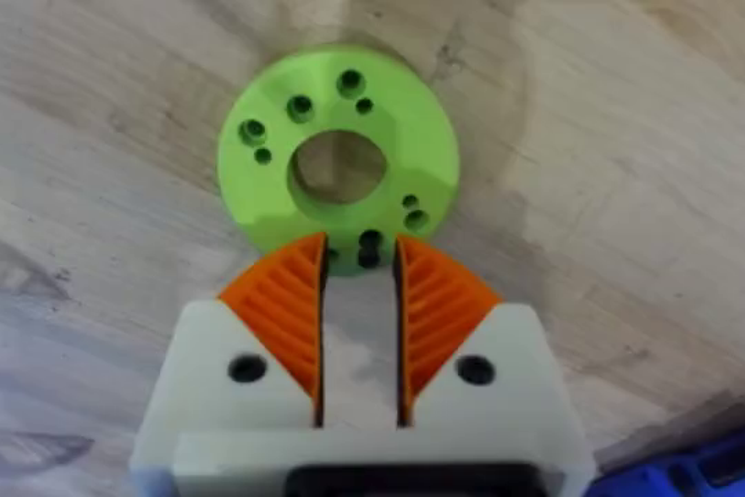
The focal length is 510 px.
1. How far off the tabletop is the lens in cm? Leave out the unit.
19.8
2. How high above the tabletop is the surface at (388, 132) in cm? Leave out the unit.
1.9
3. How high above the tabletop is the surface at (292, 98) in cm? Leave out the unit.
2.0
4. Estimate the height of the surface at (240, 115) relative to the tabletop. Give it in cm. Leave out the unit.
2.0
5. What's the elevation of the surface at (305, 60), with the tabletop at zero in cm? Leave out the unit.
1.9
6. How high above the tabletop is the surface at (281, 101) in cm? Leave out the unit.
2.0
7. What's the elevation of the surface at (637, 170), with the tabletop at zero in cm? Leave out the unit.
0.0
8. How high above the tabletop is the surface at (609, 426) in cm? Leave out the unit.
0.0
